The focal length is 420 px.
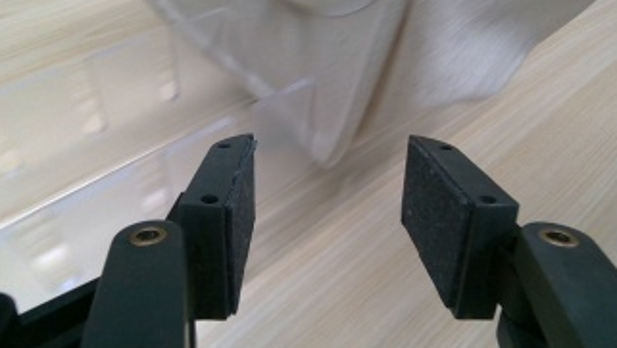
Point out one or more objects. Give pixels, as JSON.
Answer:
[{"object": "clear plastic sheet", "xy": [70, 133]}]

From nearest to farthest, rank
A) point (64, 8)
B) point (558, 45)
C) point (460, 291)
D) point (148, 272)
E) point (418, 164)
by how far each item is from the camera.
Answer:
1. point (148, 272)
2. point (460, 291)
3. point (418, 164)
4. point (64, 8)
5. point (558, 45)

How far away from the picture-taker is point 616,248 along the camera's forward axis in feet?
0.69

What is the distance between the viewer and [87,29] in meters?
0.28

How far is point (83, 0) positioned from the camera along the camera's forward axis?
304mm

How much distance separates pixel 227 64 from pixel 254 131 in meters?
0.07

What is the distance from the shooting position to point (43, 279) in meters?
0.14

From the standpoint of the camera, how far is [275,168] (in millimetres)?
198

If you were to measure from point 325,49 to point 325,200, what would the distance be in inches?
3.24

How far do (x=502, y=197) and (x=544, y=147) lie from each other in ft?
0.65

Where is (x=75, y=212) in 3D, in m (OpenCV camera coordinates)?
(-0.073, 0.012, 0.130)

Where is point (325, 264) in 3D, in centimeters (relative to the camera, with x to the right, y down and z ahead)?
(0.8, 4.2, 19.4)

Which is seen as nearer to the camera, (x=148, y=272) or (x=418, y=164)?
(x=148, y=272)

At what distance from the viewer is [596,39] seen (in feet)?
1.07

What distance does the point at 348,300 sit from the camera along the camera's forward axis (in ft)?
0.60

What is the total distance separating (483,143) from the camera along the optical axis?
248 millimetres

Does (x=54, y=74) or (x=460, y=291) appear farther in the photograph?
(x=54, y=74)
